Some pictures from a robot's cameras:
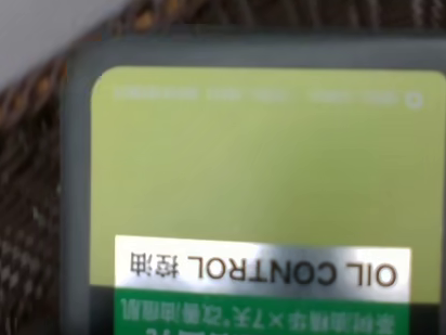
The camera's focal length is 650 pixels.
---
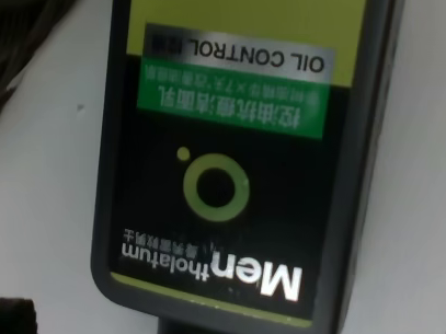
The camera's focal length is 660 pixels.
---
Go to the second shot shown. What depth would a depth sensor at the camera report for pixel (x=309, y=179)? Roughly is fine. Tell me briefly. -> Looks like 6 in.
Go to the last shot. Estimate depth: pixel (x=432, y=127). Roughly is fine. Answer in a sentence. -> Its depth is about 7 in.
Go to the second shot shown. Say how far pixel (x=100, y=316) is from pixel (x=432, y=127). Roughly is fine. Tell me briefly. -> About 5 in.
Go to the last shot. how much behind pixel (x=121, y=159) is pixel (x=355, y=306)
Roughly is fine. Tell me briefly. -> Looks like 1 in.
